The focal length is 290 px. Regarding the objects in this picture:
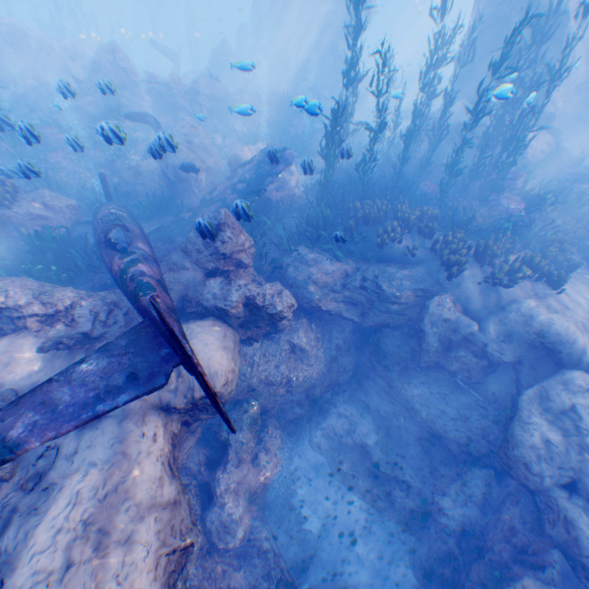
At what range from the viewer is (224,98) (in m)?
19.8

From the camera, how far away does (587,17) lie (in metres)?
14.9

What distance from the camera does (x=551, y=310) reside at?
838 cm

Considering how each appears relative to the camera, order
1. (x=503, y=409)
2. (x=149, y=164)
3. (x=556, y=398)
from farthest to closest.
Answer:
(x=149, y=164), (x=503, y=409), (x=556, y=398)

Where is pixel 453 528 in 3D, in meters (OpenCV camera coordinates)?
(4.69, 6.92, 8.70)

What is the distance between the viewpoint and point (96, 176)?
15.9m

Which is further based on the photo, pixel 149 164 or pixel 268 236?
pixel 149 164

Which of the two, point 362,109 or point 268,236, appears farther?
point 362,109

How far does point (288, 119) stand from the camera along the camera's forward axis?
68.3ft

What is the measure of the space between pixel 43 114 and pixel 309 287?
2192 centimetres

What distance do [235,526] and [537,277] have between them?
1090 centimetres

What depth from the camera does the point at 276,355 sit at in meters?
9.05

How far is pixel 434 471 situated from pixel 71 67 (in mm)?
34307

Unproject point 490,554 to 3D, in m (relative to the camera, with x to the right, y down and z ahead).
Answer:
(4.66, 6.20, 7.02)

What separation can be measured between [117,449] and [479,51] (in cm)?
2503

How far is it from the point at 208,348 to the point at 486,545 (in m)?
8.54

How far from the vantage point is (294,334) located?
9.41m

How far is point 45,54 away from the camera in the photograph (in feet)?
70.9

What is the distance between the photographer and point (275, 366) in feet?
29.5

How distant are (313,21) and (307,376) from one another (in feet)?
96.6

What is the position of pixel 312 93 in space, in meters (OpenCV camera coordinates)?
(1.65, -18.53, 27.14)

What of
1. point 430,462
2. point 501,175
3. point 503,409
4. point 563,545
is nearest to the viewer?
point 563,545

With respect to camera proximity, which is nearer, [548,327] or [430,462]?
[548,327]
